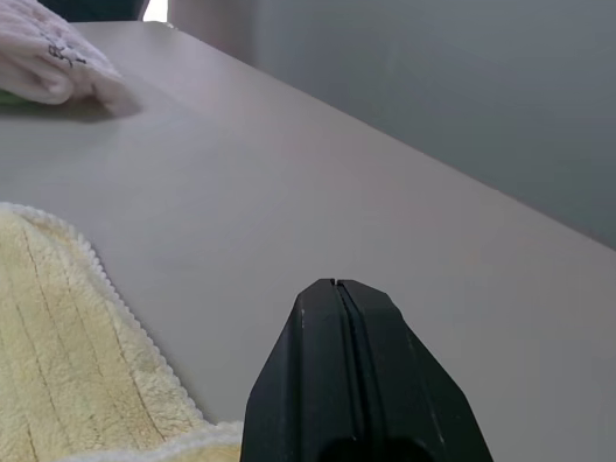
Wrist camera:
Say the depth of the point at x=92, y=55. Use inches. A rough figure will do. 19
Say the depth of the point at x=86, y=440. Use inches. A rough figure will do. 8
Say the depth of the point at x=42, y=370. Use inches. A rough figure will do. 9
Say the depth of the point at x=287, y=334. Use inches. A rough figure will do. 3
Say the depth of the point at x=79, y=413. Use inches. A rough figure will do. 8
Say the depth of the point at x=312, y=317. Use inches. A rough figure will do. 3
What is the Euclidean distance between the point at x=79, y=413 and the point at x=312, y=317, in inches? A rough figure will do. 7
How distant is the point at x=86, y=440 from the point at x=42, y=370, in inches? A rough figure will do. 2
